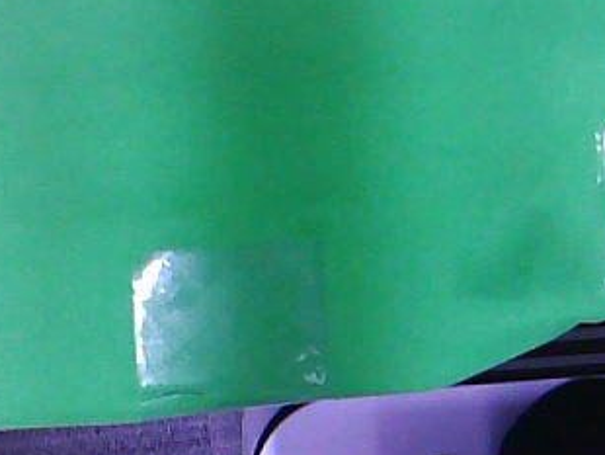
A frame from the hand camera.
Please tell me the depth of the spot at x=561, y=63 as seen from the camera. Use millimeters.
That's 322 millimeters.
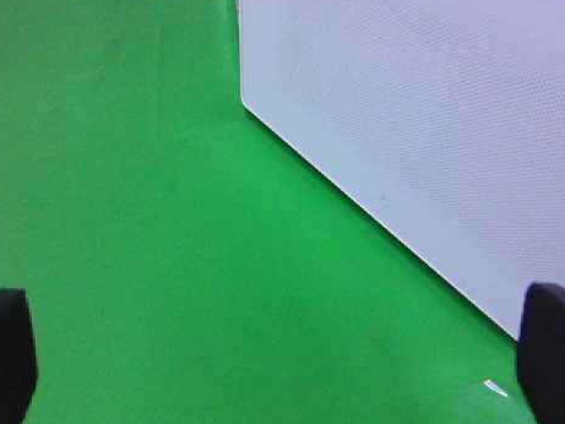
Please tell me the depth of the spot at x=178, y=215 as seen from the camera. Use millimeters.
That's 472 millimeters.
